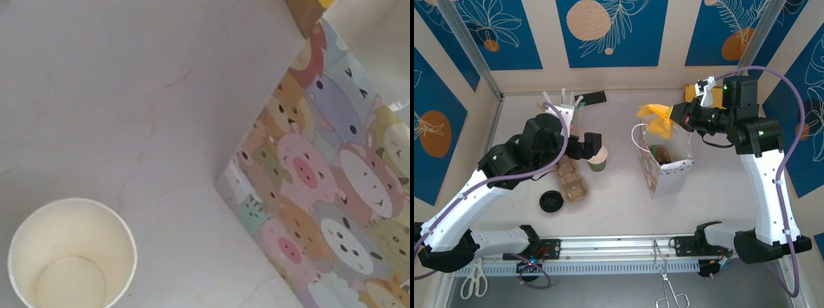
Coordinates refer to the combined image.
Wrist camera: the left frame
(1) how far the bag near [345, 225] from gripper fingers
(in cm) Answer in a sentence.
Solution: The separation between the fingertips and the bag near [345, 225] measures 28.5 centimeters.
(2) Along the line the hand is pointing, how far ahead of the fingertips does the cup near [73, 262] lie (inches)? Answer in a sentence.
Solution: Moving straight along its axis, the tool tip reaches the level of the cup near [73, 262] after 10.8 inches.
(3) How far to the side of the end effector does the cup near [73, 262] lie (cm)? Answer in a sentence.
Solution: The TCP must translate sideways to align with the cup near [73, 262], by 11.5 centimeters left.
